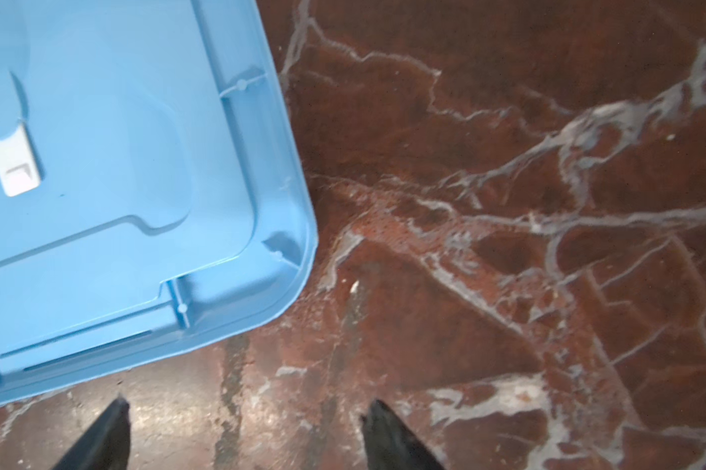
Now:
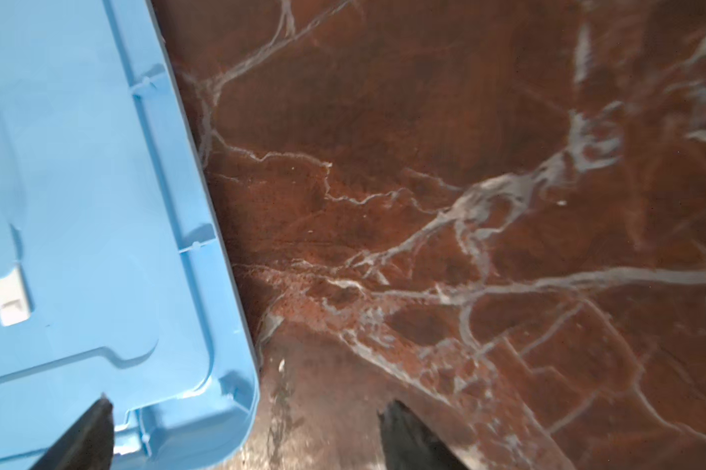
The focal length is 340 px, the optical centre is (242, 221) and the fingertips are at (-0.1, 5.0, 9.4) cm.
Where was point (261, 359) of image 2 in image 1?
[334, 279]
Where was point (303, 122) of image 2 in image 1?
[416, 21]
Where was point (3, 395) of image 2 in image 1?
[9, 278]
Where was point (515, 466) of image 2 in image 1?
[574, 394]
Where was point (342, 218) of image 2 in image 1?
[443, 134]
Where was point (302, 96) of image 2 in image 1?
out of view
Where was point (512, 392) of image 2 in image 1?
[585, 324]
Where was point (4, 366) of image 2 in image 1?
[10, 246]
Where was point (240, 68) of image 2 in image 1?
out of view
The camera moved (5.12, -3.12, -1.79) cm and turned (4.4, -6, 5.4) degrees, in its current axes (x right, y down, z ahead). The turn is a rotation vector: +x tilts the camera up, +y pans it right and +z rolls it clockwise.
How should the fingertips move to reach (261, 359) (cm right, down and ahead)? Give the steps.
Same point in image 1: (334, 279)
Lens distortion: small
With the camera's turn undone = (334, 279) rotated by (-4.4, 6, -5.4) degrees = (382, 298)
Shift in x = 382 - 261 = 121 px
Pixels from centre = 382 - 242 = 140 px
Depth = (focal length * move right - pixels from centre * move ahead) / shift = (340 * 5.12 - 140 * (-1.79)) / 121 = (1740.8 - (-250.6)) / 121 = 1991.4 / 121 = 16.5 cm
Right of the camera ≈ 0.9 cm
Down from the camera ≈ 6.2 cm
Offset = (right, down, depth) - fingertips = (0.9, 6.2, 16.5) - (-0.1, 5.0, 9.4) = (1.0, 1.2, 7.1) cm
Would the fingertips close on that exact spot? no
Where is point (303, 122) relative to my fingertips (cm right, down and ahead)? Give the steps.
Same point in image 1: (416, 21)
Lens distortion: small
With the camera's turn undone = (416, 21) rotated by (-4.4, 6, -5.4) degrees = (435, 27)
Shift in x = 435 - 303 = 132 px
Pixels from centre = 435 - 242 = 193 px
Depth = (focal length * move right - pixels from centre * move ahead) / shift = (340 * 5.12 - 193 * (-1.79)) / 132 = (1740.8 - (-345.47)) / 132 = 2086.27 / 132 = 15.8 cm
Right of the camera ≈ 2.8 cm
Down from the camera ≈ -4.3 cm
Offset = (right, down, depth) - fingertips = (2.8, -4.3, 15.8) - (-0.1, 5.0, 9.4) = (2.9, -9.3, 6.4) cm
Would the fingertips close on that exact spot? no
